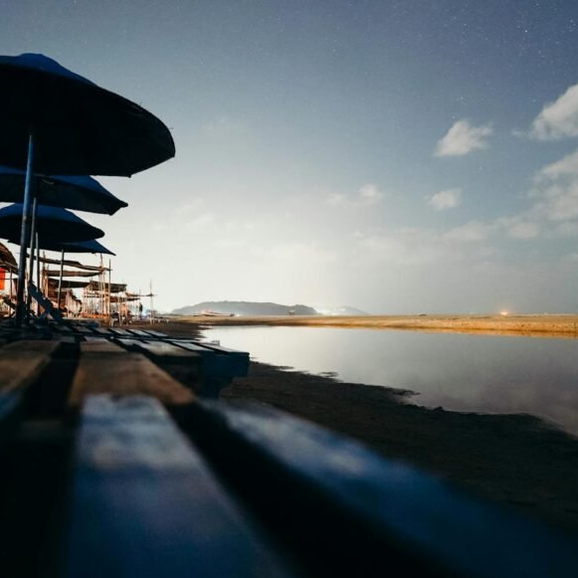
i need the depth for the support post seen at column 25, row 230
[A] 14.4 feet [B] 20.4 feet
A
